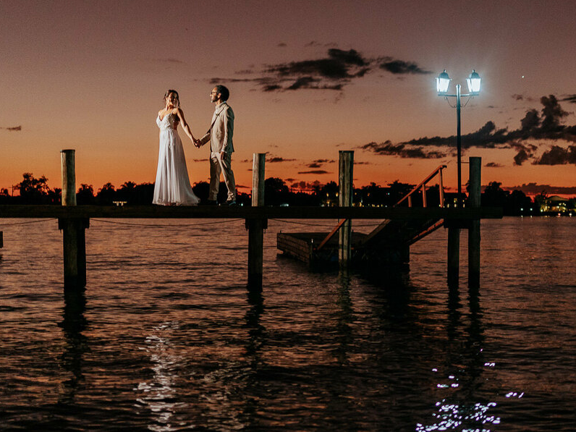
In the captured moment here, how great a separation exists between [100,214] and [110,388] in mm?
8359

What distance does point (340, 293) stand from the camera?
22.6 m

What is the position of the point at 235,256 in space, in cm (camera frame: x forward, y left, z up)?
(4157, 274, -215)

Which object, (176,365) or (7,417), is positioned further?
(176,365)

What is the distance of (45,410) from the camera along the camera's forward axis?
977 centimetres

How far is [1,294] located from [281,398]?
51.0ft

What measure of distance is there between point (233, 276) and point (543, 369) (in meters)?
18.0

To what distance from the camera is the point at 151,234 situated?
73.3m

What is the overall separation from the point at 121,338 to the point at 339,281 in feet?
37.1

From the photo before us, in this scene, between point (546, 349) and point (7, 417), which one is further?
point (546, 349)

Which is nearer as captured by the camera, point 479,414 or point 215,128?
point 479,414

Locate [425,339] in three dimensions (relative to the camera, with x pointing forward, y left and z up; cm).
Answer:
(1502, -270, -242)

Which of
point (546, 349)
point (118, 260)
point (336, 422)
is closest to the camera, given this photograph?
point (336, 422)

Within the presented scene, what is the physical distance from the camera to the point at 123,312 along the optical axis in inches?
756

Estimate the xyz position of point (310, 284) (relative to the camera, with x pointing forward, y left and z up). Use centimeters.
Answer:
(2508, -73, -220)

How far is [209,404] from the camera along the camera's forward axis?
9982mm

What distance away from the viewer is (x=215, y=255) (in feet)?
142

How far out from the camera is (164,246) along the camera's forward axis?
5300 centimetres

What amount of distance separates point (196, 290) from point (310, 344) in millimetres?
10238

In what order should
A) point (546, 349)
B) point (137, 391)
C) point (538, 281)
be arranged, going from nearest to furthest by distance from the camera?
point (137, 391), point (546, 349), point (538, 281)

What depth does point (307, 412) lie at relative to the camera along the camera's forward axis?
31.1 feet

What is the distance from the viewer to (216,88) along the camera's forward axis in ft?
58.5

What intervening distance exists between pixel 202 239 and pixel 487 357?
53341 millimetres
